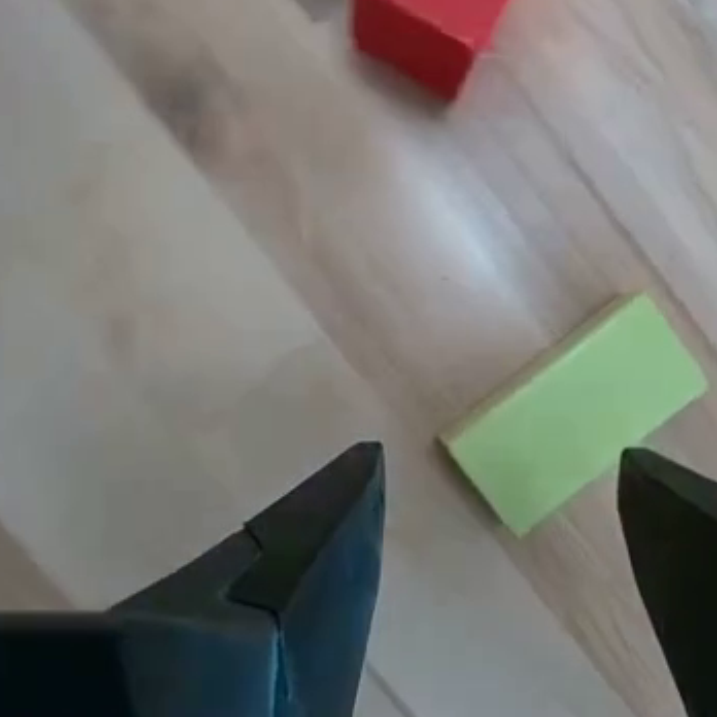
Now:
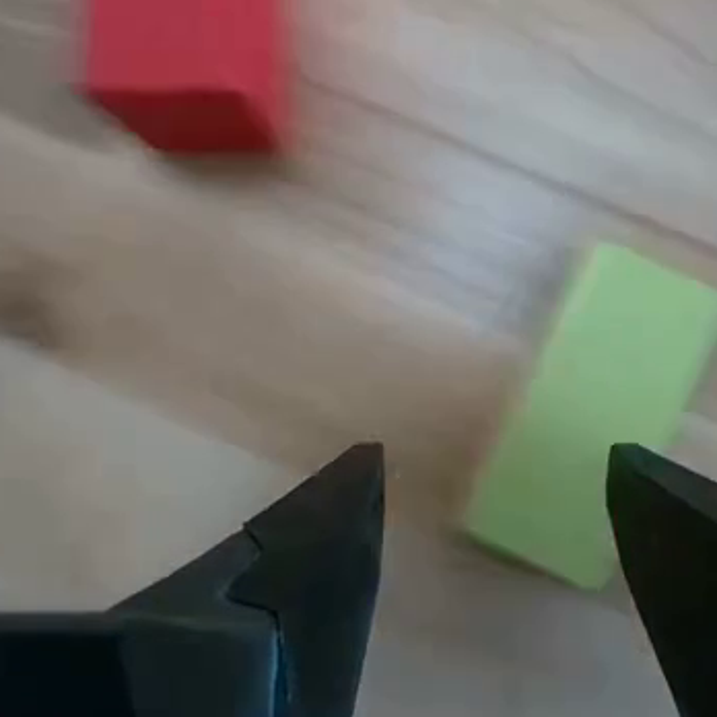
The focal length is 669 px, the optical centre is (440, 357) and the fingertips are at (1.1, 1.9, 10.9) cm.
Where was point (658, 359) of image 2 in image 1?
[638, 402]
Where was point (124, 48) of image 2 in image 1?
out of view
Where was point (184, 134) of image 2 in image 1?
[393, 50]
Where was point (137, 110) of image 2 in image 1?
[376, 13]
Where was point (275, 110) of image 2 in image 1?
[471, 72]
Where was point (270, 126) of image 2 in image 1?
[463, 82]
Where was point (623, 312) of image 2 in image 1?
[633, 356]
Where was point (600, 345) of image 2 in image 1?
[600, 372]
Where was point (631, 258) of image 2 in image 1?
[659, 324]
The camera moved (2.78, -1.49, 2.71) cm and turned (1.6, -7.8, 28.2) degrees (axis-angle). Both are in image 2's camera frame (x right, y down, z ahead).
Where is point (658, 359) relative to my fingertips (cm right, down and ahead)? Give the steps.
Same point in image 1: (638, 402)
Lens distortion: small
With the camera's turn undone = (638, 402) rotated by (-1.6, 7.8, -28.2) degrees = (741, 296)
Parallax in x = 741 - 658 = 83 px
Pixels from centre = 741 - 440 = 301 px
Depth = (focal length * move right - pixels from centre * move ahead) / parallax = (669 * 2.78 - 301 * 2.71) / 83 = (1859.82 - 815.71) / 83 = 1044.11 / 83 = 12.6 cm
Right of the camera = (x - centre x) * depth / focal length = (658 - 440) * 12.6 / 669 = 4.1 cm
Down from the camera = (y - centre y) * depth / focal length = (359 - 357) * 12.6 / 669 = 0.0 cm
From the fingertips = (right, down, depth) - fingertips = (4.1, 0.0, 12.6) - (1.1, 1.9, 10.9) = (3.0, -1.9, 1.7) cm
Is that point where the fingertips would close? no
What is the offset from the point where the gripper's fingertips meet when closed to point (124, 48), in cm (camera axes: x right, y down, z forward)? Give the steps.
Same point in image 1: out of view, so can't triangulate
Depth by eye ≈ 10.9 cm
Right of the camera = (x - centre x) * depth / focal length = (124 - 440) * 10.9 / 669 = -5.1 cm
Down from the camera = (y - centre y) * depth / focal length = (48 - 357) * 10.9 / 669 = -5.0 cm
From the fingertips = (right, down, depth) - fingertips = (-5.1, -5.0, 10.9) - (1.1, 1.9, 10.9) = (-6.2, -6.9, 0.0) cm
Is that point where the fingertips would close? no
